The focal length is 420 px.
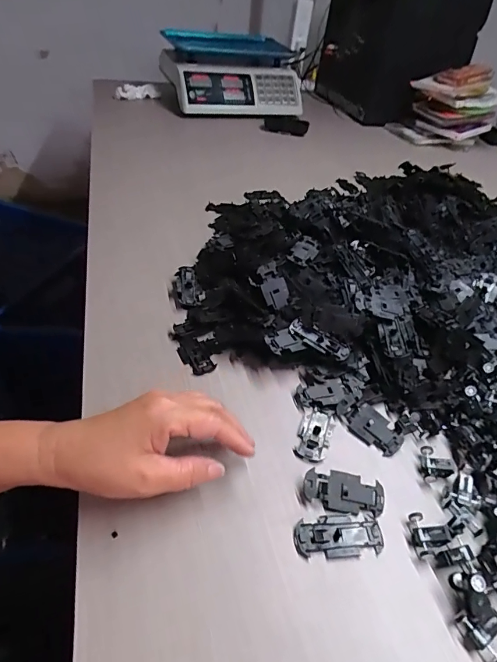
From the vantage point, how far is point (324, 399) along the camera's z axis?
0.408 m

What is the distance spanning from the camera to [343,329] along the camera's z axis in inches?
17.63

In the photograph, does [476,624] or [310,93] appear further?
[310,93]

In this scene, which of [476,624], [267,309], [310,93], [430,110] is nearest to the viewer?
[476,624]

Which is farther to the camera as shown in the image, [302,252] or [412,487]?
[302,252]

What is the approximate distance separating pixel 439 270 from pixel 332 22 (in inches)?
41.70

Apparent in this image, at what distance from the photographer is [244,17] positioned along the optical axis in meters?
1.709

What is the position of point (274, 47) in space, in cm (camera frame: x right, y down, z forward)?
(7.5, -80.5, 118.2)

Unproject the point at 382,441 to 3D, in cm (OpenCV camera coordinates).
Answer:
(12.3, 10.1, 38.1)

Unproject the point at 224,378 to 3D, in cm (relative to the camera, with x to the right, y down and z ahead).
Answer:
(-2.4, 5.0, 43.1)

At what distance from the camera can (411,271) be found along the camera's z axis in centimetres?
52.3

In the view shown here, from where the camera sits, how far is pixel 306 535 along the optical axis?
314 millimetres

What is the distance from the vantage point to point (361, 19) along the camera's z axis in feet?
3.530

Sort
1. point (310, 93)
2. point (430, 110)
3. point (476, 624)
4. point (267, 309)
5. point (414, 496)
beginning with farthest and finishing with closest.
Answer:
point (310, 93)
point (430, 110)
point (267, 309)
point (414, 496)
point (476, 624)

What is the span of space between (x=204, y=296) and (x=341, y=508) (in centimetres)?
29.0

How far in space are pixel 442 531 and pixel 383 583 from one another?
0.201 ft

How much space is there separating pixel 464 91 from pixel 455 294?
74.4 cm

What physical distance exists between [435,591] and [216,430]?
0.640 feet

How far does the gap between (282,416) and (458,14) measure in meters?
1.152

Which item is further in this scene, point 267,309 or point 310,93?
point 310,93

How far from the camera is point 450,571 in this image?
0.305m

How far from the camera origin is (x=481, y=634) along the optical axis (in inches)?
10.67

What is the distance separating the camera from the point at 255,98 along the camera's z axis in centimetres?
107.8
